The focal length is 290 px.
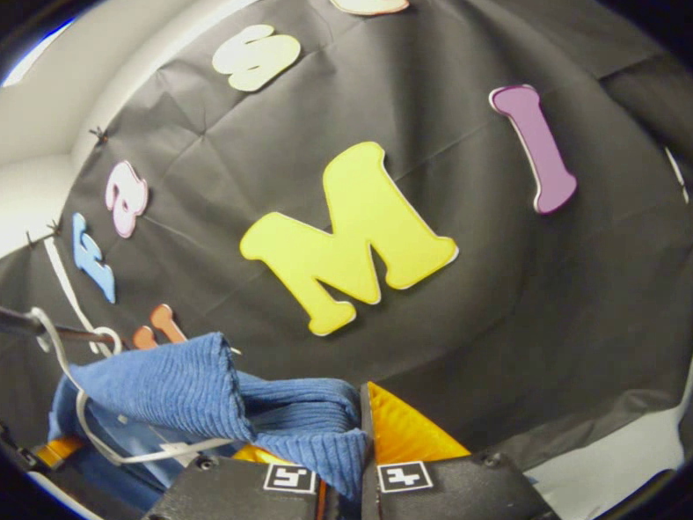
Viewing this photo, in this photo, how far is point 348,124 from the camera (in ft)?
1.53

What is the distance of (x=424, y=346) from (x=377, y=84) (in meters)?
0.59

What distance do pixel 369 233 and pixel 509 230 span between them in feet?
0.85

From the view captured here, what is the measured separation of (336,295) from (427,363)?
9.92 inches

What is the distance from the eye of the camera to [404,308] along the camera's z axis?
0.51 meters

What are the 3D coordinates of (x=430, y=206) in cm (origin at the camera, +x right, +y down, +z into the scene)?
(14.7, -10.8, 47.0)

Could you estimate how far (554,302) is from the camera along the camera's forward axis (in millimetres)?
466

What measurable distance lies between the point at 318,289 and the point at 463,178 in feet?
1.17

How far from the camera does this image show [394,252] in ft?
1.61

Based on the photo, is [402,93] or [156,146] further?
[156,146]

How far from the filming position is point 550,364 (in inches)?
19.64

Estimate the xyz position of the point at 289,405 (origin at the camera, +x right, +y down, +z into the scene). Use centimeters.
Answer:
(-2.6, 7.3, 10.8)

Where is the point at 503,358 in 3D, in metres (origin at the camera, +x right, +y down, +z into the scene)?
(0.344, 0.239, 0.509)

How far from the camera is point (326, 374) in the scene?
1.862 ft

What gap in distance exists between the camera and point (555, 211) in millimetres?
425

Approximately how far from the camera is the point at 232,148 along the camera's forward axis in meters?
0.52

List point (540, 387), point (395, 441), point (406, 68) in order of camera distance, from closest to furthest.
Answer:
point (395, 441) → point (406, 68) → point (540, 387)

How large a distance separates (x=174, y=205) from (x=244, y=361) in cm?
45.9

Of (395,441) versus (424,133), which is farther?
(424,133)

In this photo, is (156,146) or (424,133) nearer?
(424,133)

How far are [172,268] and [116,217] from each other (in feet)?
1.02

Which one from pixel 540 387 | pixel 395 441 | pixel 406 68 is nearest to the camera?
pixel 395 441

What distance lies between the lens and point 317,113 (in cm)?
47.4
